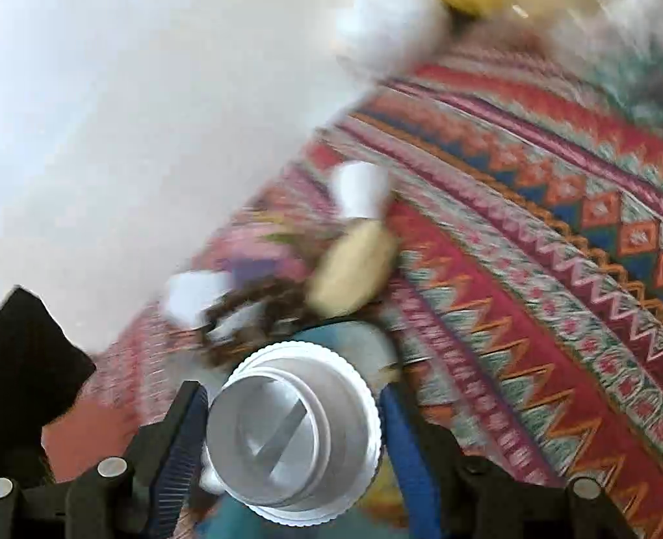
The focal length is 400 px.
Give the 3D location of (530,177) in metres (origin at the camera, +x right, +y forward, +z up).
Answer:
(0.161, 0.291, 0.075)

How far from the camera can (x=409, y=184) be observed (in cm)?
38.4

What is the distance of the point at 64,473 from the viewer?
1.149 feet

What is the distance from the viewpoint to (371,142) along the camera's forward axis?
1.581 ft

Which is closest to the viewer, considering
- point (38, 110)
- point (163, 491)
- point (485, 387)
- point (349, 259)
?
point (163, 491)

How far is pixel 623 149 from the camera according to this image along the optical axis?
0.799ft

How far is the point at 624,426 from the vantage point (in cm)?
15.6

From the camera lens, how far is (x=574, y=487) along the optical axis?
0.064 m

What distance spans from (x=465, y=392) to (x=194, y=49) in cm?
60.4

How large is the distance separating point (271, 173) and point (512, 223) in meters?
0.492

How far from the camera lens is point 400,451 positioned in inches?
3.58

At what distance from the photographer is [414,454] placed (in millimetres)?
83

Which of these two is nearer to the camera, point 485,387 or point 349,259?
point 485,387

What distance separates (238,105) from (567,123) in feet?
1.641

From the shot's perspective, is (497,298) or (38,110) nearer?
(497,298)

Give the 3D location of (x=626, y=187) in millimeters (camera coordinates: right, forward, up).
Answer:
(213, 227, 61)

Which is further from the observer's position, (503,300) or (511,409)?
(503,300)

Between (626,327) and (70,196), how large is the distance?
2.479ft

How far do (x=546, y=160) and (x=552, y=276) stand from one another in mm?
115

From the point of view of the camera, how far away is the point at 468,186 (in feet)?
1.084

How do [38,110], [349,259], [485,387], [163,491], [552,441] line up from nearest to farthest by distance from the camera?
[163,491]
[552,441]
[485,387]
[349,259]
[38,110]

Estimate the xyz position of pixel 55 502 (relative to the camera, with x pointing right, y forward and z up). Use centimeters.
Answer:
(-5.5, 5.6, -4.7)

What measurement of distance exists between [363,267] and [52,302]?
2.199 feet
